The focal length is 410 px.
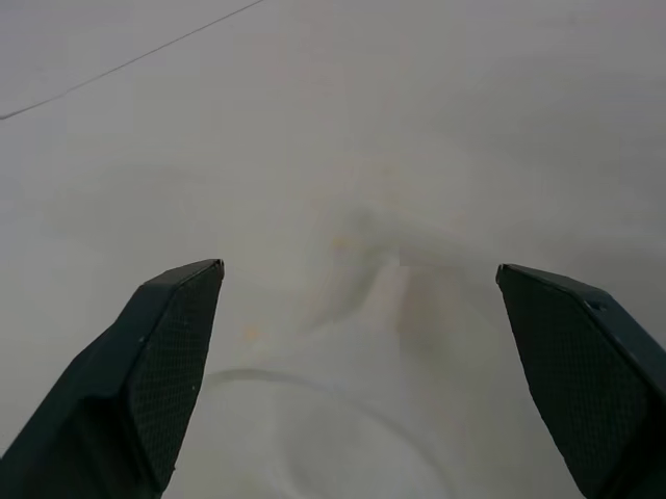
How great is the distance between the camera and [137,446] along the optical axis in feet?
0.198

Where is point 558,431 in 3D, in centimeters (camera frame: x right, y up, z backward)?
(4.3, -3.5, -7.6)

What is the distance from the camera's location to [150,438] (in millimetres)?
63

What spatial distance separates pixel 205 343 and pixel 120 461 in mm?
31

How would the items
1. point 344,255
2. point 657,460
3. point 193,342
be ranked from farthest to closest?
point 344,255, point 193,342, point 657,460

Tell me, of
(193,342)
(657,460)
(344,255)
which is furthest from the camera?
(344,255)

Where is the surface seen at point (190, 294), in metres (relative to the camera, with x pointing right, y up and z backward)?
(-0.027, -0.009, -0.079)

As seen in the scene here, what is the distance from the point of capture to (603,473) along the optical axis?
0.213ft

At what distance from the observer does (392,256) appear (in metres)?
0.155

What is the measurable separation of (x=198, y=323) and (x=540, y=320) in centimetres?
7.1

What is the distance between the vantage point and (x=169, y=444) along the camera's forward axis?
2.74 inches

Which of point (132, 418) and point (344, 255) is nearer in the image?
point (132, 418)

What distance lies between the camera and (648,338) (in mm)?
64

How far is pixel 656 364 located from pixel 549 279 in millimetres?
28

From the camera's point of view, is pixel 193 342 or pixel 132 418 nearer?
pixel 132 418

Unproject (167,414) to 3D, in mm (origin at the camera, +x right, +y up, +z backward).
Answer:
(-28, -28, -69)

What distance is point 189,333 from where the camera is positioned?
0.258 ft

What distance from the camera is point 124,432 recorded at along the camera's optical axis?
58 mm

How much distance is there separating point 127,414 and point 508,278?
86mm

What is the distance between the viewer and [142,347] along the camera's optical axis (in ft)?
0.200

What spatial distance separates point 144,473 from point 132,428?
11mm

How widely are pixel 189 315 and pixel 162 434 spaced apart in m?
0.022
